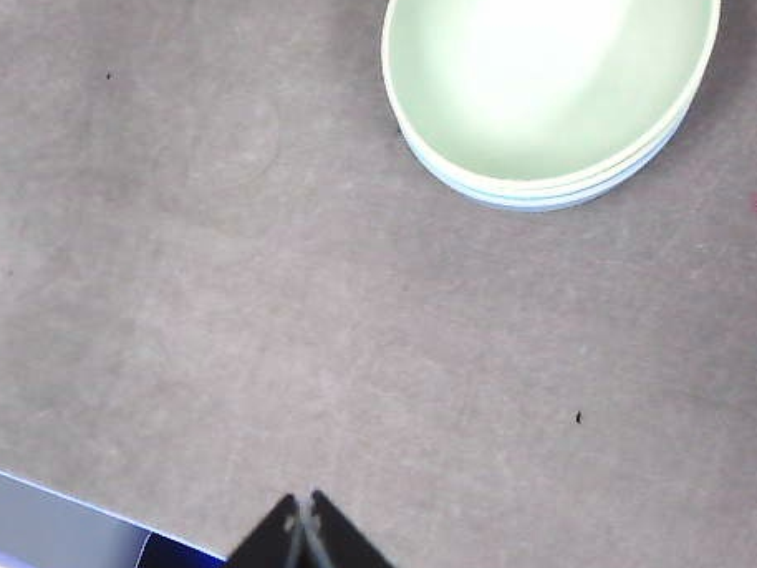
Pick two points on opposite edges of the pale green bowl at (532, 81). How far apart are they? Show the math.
Real size ≈ 12.7 cm
Opposite edges: (386, 83), (698, 83)
Size in pixels = 698 - 386 = 312 px
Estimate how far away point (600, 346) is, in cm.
37.3
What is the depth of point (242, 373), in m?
0.423
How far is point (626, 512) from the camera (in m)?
0.360
